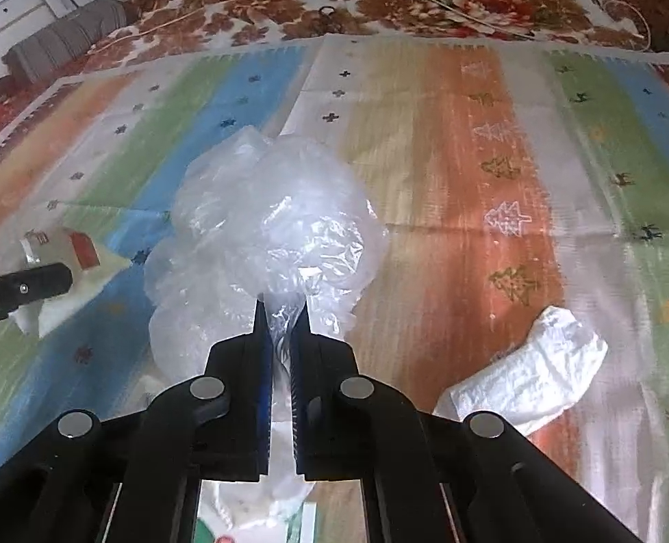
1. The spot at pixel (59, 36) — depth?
The spot at pixel (59, 36) sits about 83.8 cm away.
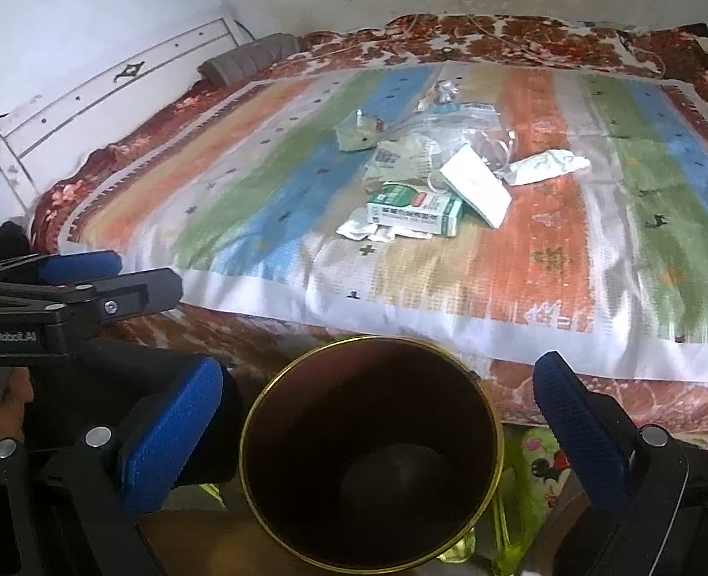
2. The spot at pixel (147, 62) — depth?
The spot at pixel (147, 62) sits about 112.0 cm away.
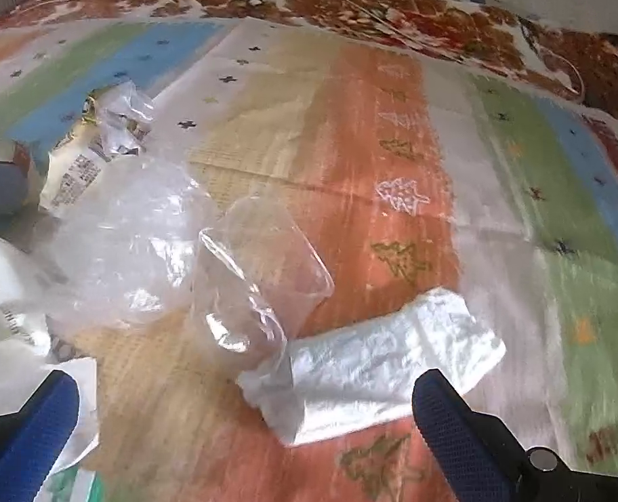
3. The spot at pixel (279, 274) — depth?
The spot at pixel (279, 274) sits about 24.5 cm away.
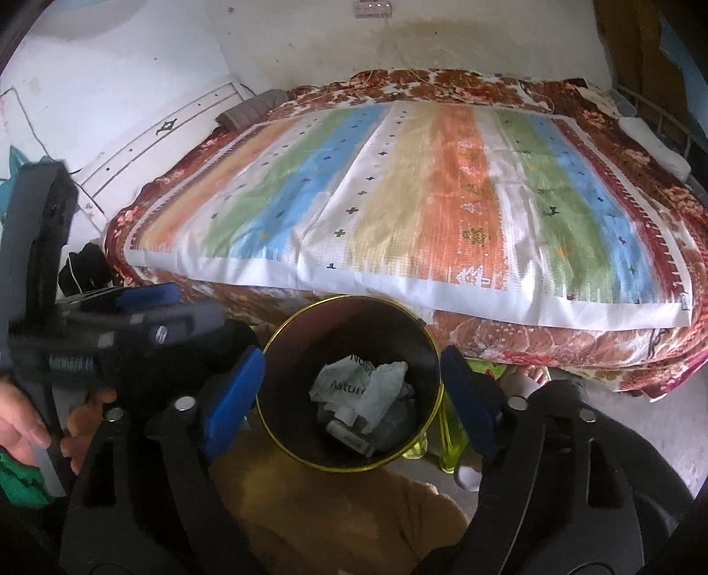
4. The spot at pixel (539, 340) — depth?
The spot at pixel (539, 340) sits about 30.4 cm away.
